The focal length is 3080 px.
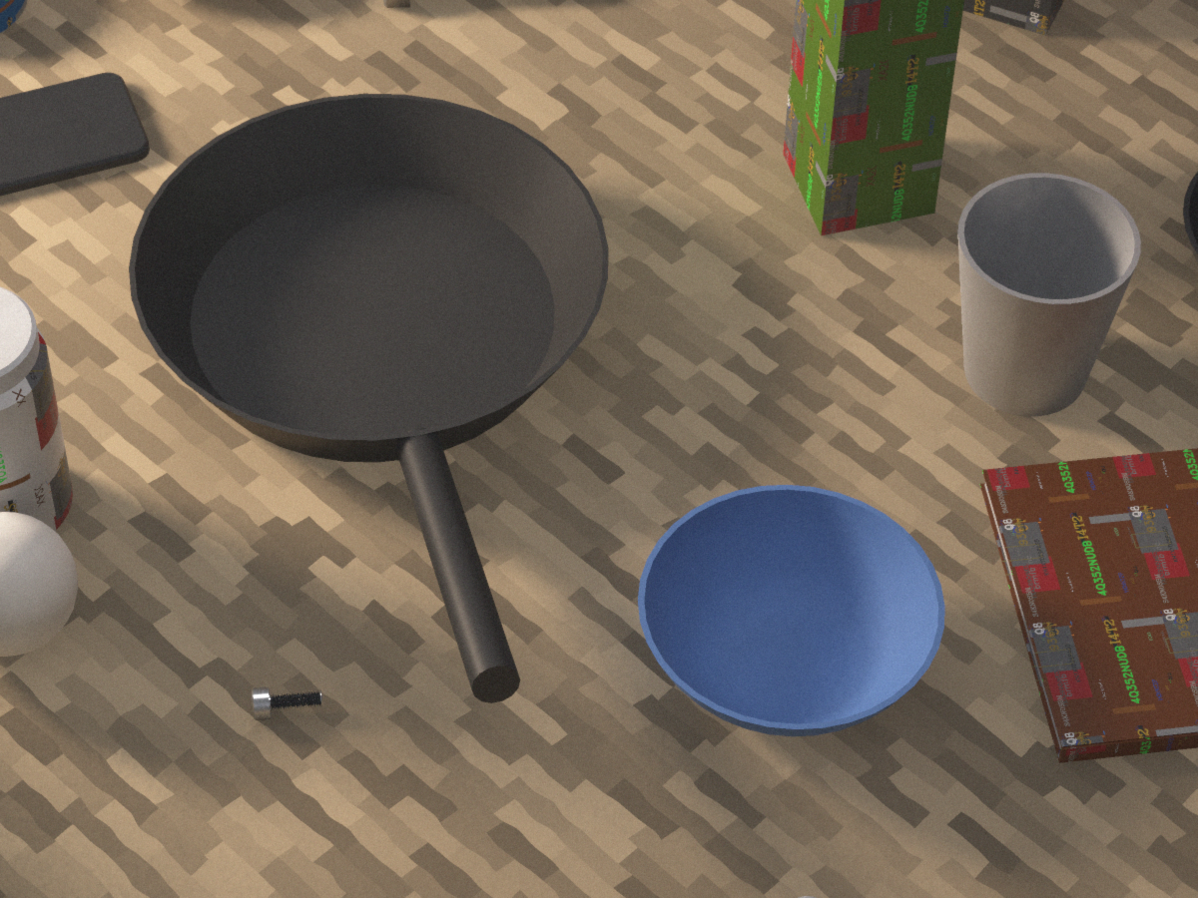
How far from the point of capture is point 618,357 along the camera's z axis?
156.1 cm

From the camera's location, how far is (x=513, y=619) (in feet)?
4.768

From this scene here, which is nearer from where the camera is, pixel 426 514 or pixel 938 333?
pixel 426 514

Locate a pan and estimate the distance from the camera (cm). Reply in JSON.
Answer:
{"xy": [376, 298], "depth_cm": 158.0}

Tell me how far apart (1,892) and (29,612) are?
5.04 inches

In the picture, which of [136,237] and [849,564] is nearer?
[849,564]

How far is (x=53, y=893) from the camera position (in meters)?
1.352

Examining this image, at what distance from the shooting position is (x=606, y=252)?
5.073 feet

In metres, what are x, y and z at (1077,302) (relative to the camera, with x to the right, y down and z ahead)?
(0.227, -0.069, 1.458)

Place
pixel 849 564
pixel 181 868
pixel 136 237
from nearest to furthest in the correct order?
pixel 181 868
pixel 849 564
pixel 136 237

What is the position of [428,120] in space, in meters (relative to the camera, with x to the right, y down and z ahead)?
(-0.090, -0.173, 1.618)

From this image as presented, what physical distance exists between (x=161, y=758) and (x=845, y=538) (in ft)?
1.098

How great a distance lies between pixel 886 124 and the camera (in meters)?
1.567

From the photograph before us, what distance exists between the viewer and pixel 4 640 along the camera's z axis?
4.588 ft

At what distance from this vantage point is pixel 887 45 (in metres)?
1.524

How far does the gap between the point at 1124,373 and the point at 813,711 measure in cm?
27.2

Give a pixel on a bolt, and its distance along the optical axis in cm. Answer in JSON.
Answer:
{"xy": [290, 700], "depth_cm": 140.9}

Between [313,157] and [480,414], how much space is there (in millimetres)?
221

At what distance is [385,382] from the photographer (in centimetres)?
154.3
